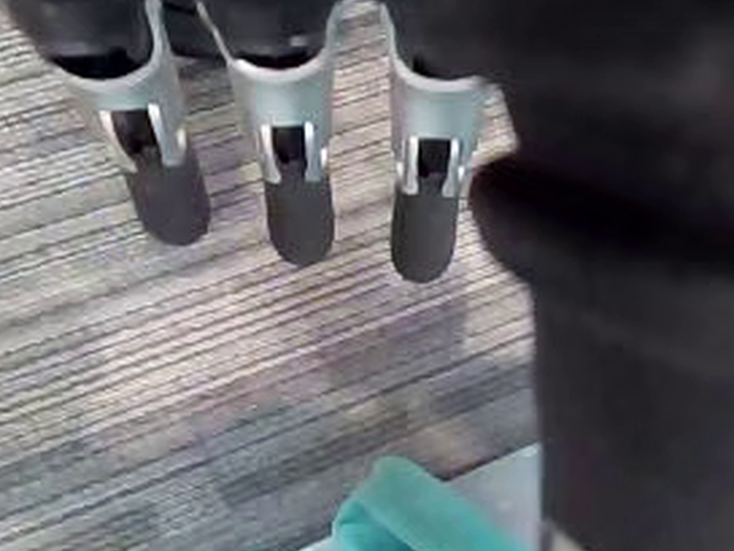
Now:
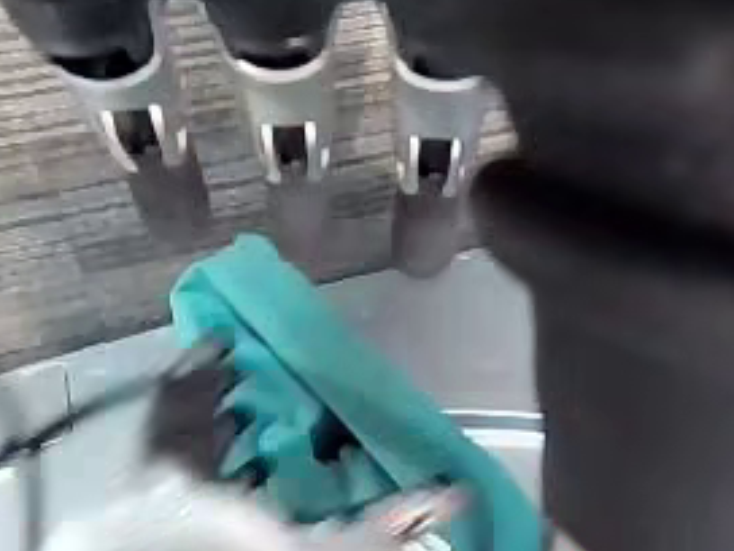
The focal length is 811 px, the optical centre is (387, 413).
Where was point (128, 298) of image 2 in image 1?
[270, 522]
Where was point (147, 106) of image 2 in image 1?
on the gripper
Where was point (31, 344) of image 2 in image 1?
out of view
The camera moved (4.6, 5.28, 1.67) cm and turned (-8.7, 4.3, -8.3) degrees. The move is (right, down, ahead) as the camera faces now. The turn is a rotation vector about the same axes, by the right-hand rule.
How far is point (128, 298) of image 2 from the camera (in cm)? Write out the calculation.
Match in image 1: (270, 522)
Lens distortion: small
With the camera's turn undone = (270, 522) rotated by (8.7, -4.3, 8.3) degrees = (202, 377)
Parallax in y = 377 − 298 = 79 px
Pixels from centre = 377 − 413 = -36 px
Depth = (focal length × move down − pixels from centre × move ahead) / parallax = (811 × 5.28 − (-36) × 1.67) / 79 = (4282.08 − (-60.12)) / 79 = 4342.2 / 79 = 55.0 cm
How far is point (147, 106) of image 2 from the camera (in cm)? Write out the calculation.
Match in image 1: it moves with the camera, so can't triangulate
Depth by eye ≈ 13.5 cm
